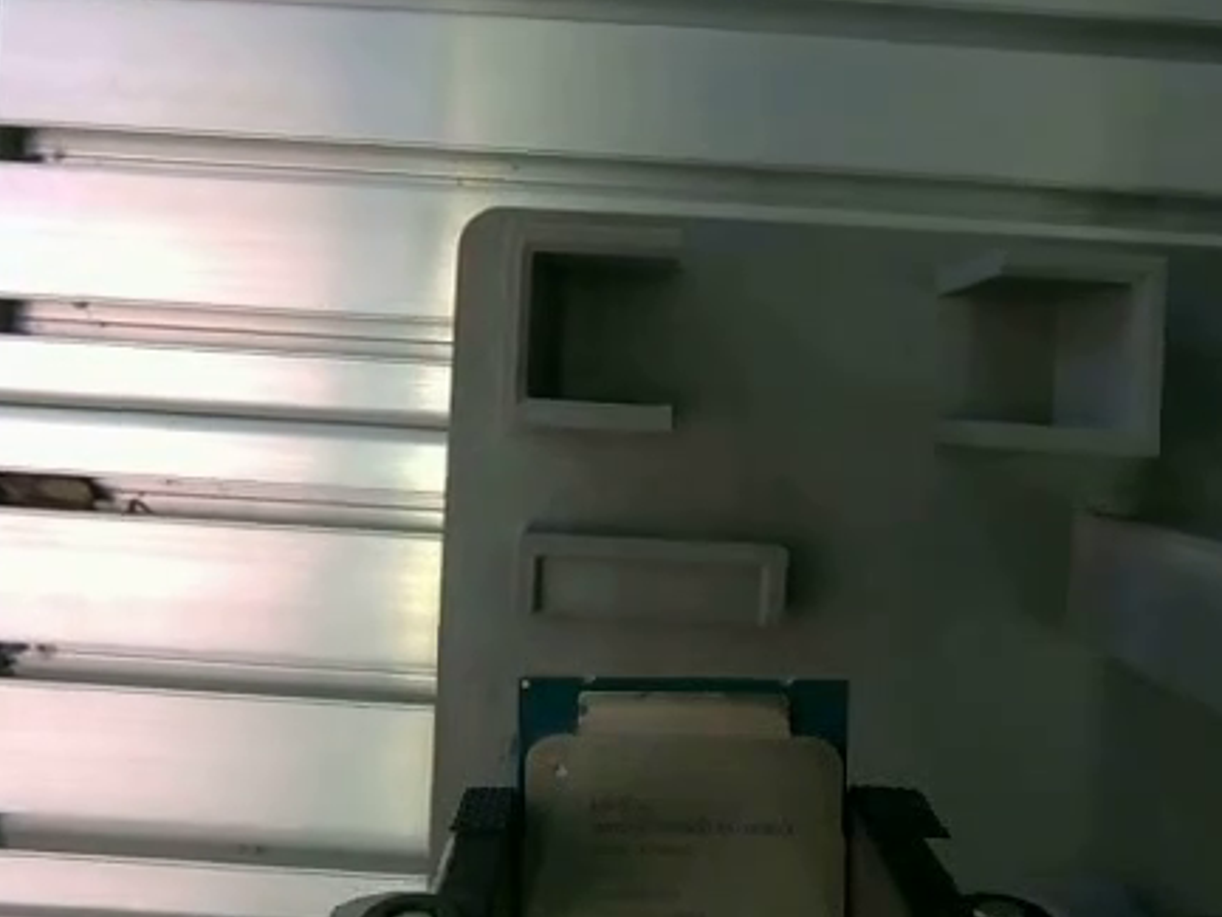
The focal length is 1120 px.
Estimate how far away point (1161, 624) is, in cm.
21.3
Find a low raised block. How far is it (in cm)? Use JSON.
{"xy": [656, 574], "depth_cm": 23.9}
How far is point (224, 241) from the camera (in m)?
0.256
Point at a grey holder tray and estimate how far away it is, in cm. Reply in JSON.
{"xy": [927, 585], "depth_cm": 25.1}
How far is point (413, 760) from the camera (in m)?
0.256
